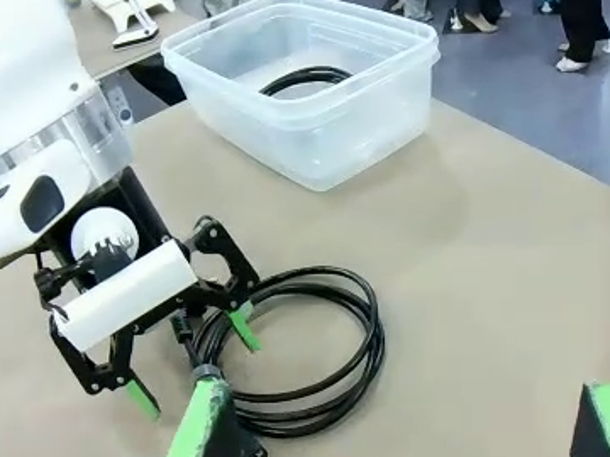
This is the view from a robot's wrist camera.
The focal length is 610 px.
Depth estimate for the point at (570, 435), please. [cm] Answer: It's about 36.1 centimetres away.
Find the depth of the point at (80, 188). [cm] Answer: The point at (80, 188) sits about 33.4 centimetres away.
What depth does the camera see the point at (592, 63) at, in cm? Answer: About 259.6 centimetres from the camera.
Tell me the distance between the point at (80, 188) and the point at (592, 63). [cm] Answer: About 280.3 centimetres, straight-line.
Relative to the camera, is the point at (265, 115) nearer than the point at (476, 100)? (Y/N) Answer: Y
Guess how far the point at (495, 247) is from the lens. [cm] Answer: Its depth is about 51.4 centimetres.
